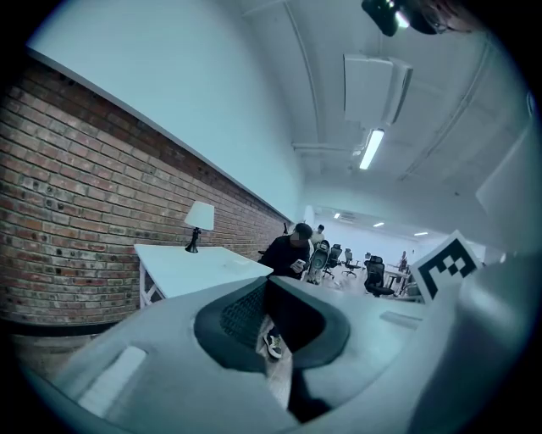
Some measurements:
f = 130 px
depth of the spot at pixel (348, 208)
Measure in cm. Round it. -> Approx. 330 cm.
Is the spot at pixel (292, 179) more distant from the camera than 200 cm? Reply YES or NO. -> YES.
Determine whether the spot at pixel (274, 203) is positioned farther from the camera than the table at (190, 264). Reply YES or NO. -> YES.
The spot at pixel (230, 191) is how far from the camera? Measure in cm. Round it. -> Approx. 132 cm.
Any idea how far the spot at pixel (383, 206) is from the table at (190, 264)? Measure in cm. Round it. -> Approx. 436 cm.
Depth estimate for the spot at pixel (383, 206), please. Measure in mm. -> Approx. 2912 mm.
